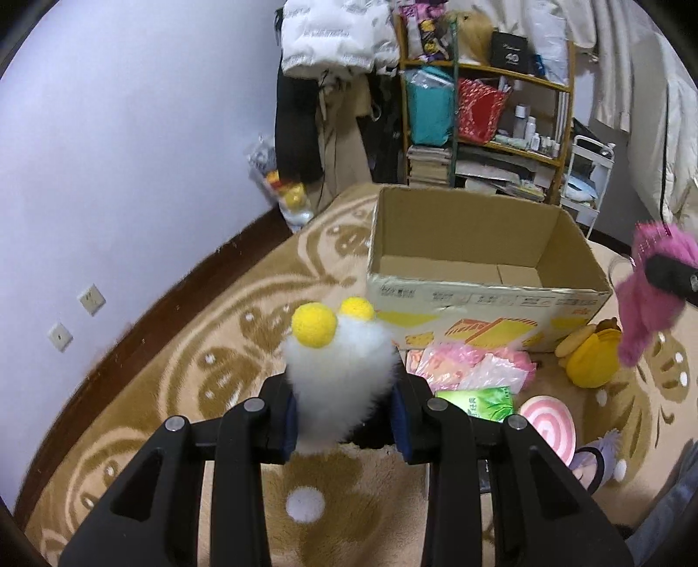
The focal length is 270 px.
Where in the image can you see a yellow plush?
(589, 358)

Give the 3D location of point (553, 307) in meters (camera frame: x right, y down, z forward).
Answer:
(0.184, 0.020, 0.184)

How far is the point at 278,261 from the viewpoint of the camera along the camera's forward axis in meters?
0.422

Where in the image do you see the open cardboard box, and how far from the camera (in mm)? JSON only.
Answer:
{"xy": [480, 301], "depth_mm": 194}

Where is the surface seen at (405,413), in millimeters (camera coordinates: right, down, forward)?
(18, 38, 72)

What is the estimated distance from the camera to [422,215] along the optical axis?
0.307 m

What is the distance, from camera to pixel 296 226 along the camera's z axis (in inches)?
49.42

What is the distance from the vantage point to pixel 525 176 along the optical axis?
90.9cm

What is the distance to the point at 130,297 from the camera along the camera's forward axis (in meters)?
0.798

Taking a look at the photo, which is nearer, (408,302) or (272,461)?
(272,461)

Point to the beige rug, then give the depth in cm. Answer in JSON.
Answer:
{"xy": [196, 349], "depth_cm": 30.4}

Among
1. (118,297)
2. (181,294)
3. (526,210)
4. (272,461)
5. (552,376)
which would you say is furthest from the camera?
(181,294)

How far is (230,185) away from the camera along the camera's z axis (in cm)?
103.8

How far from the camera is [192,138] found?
2.629ft

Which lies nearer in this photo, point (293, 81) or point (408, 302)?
point (408, 302)

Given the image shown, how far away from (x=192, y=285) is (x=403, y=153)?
1.073 m

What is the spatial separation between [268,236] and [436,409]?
134.4 cm

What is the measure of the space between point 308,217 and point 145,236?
72.0 cm

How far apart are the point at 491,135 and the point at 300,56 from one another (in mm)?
765

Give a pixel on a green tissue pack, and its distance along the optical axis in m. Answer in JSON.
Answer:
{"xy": [480, 404], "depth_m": 0.198}

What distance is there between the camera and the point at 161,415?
23.4 cm
